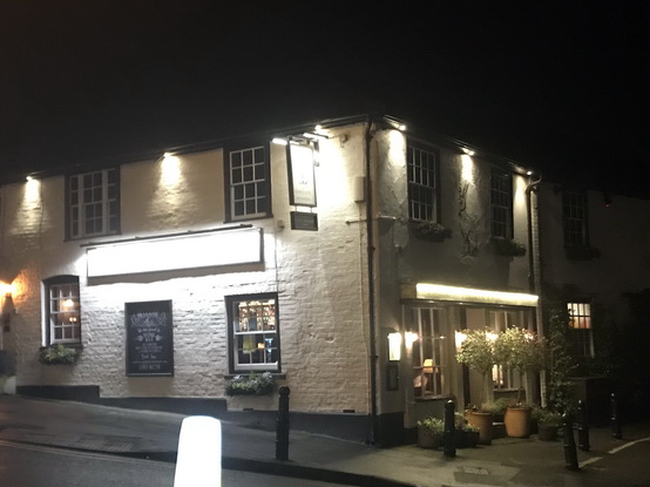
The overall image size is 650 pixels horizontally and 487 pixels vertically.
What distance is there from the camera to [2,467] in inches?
476

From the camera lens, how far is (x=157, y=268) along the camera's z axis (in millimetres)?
18747

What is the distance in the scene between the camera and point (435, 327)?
18794mm

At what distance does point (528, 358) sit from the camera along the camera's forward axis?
18.1 m

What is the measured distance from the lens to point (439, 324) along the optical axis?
18.9m

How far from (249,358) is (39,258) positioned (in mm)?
6067

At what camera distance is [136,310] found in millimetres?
19249

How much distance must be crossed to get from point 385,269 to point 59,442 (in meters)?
6.52

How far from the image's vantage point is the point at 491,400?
19426 millimetres

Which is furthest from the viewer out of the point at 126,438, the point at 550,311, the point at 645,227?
the point at 645,227

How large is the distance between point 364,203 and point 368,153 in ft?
3.01

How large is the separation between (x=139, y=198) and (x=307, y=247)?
4289mm

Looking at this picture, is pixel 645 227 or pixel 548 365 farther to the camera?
pixel 645 227

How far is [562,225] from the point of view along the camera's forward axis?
23.5 metres

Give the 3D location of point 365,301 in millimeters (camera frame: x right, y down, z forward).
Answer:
(720, 1041, 16756)

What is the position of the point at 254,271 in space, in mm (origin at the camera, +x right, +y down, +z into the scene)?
(-1372, 544, 17795)

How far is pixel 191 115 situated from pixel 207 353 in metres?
5.22

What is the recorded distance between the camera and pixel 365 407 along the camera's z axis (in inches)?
652

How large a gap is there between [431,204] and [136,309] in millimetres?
6471

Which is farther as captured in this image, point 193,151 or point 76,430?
point 193,151

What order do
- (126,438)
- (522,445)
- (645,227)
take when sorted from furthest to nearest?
(645,227), (522,445), (126,438)

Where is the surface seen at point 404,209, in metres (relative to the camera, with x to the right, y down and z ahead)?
(1.48, -0.63, 17.78)
